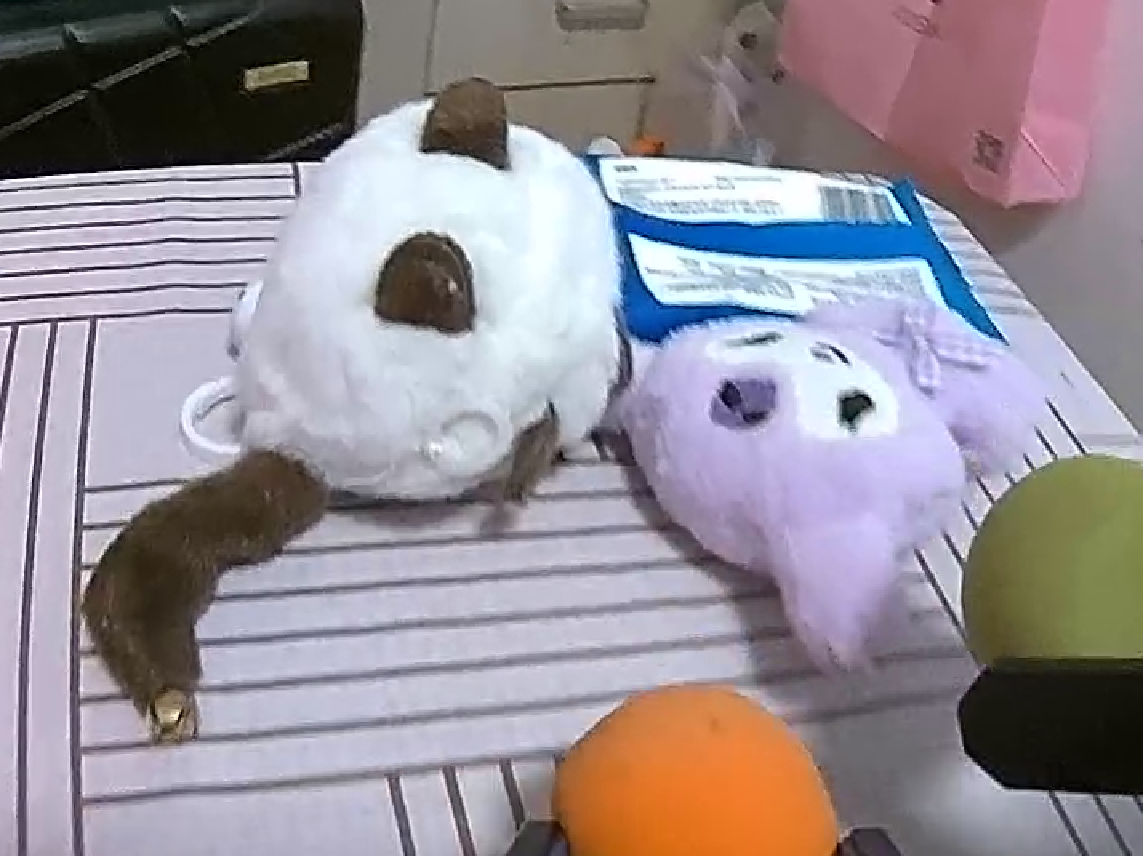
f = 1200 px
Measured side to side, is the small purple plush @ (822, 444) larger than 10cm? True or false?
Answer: False.
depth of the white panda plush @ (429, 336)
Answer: 20.3cm.
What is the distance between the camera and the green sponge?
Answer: 17.2cm.
